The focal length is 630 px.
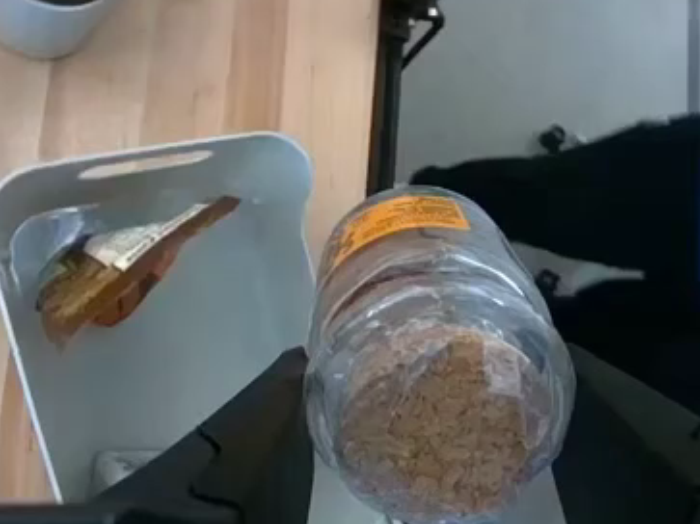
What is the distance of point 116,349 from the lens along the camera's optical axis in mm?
317

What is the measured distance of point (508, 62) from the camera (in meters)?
1.58

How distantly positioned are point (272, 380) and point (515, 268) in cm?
4.2

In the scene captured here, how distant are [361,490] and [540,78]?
67.24 inches

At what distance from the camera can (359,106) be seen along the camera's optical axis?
40.1 cm

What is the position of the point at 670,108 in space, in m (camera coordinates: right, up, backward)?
(0.990, 0.473, -1.893)

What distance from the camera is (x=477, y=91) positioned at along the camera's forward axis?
1.52 m

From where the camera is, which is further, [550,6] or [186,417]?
[550,6]

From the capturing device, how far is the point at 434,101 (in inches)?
56.98

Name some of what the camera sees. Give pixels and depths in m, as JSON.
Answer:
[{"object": "brown packet", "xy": [122, 268], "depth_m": 0.218}, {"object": "light grey tray", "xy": [191, 355], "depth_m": 0.336}]

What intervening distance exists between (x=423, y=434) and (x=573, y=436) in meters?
0.02

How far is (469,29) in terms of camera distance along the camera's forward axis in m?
1.52

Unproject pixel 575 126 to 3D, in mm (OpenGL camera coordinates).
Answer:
(616, 370, -1683)

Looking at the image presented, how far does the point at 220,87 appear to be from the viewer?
14.03 inches

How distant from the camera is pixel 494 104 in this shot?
1544mm

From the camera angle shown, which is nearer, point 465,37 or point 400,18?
point 400,18

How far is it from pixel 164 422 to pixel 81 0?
20.5 cm

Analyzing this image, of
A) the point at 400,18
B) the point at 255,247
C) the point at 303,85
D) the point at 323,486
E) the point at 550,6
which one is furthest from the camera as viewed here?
the point at 550,6
